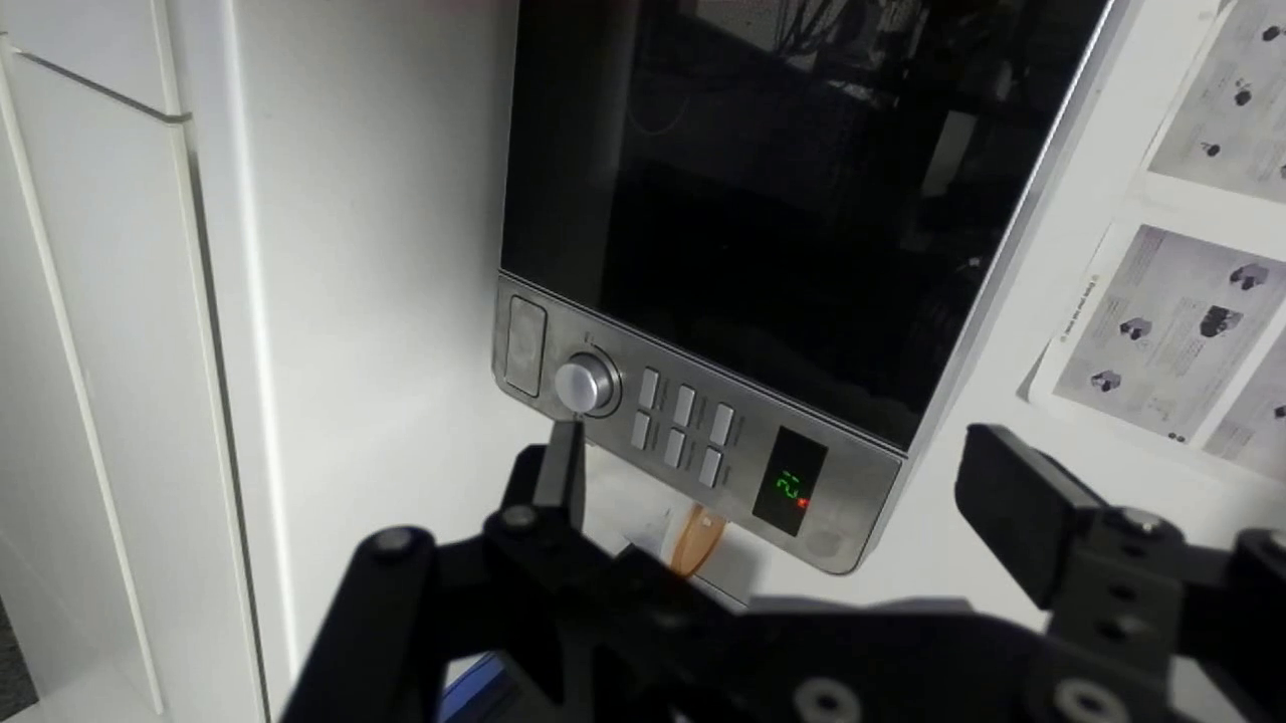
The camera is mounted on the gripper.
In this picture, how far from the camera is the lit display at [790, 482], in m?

0.327 meters.

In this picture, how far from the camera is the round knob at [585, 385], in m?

0.371 meters.

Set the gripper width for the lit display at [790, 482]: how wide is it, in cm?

2.2 centimeters.

